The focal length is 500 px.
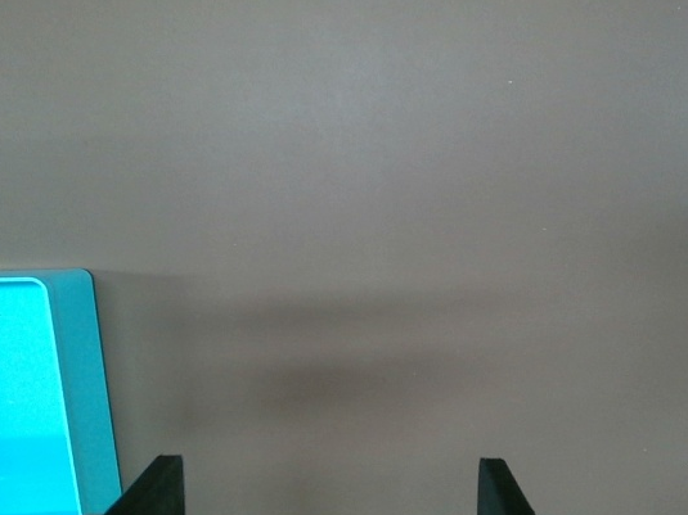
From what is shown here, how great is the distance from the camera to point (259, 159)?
551 millimetres

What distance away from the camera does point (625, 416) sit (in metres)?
0.594

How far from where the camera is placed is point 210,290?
1.878 feet

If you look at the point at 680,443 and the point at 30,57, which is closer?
the point at 30,57

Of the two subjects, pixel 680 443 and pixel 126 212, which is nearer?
pixel 126 212

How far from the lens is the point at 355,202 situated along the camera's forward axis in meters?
0.557

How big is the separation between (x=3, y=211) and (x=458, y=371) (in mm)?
543

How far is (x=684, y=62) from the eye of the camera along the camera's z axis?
532 millimetres

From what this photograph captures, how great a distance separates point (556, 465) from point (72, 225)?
642mm

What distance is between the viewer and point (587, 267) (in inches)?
22.30

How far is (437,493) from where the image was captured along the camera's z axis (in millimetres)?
611

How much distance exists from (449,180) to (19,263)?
0.488 metres

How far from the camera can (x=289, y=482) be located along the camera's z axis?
608 millimetres

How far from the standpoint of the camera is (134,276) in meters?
0.570

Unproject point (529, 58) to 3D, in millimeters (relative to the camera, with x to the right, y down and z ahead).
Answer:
(199, -213, 533)

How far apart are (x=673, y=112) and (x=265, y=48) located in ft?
1.476

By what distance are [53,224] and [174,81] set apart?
0.206 m

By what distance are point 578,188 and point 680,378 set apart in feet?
0.904

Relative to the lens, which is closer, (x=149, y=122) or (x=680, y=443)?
(x=149, y=122)

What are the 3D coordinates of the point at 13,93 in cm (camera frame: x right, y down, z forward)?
(-34.5, -17.2, 54.2)

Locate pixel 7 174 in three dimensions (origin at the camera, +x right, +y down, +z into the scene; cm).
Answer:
(-36.3, -9.0, 55.4)
